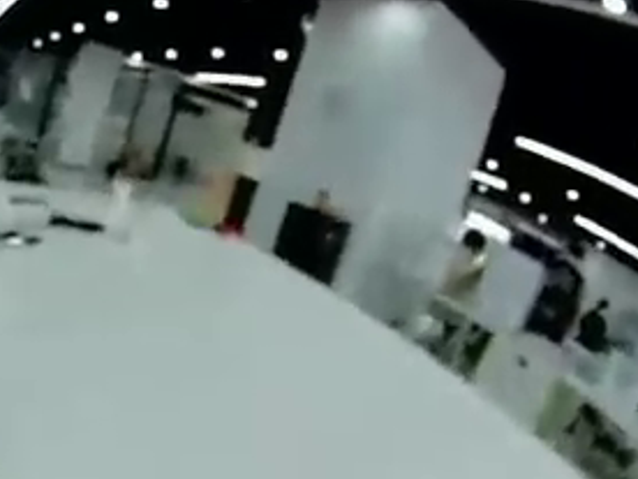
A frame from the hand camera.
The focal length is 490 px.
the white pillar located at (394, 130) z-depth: 256.8 cm
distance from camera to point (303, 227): 248.3 cm
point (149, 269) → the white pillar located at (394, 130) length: 200.2 cm
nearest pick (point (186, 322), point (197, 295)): Point (186, 322)
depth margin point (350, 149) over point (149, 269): 186.3 cm
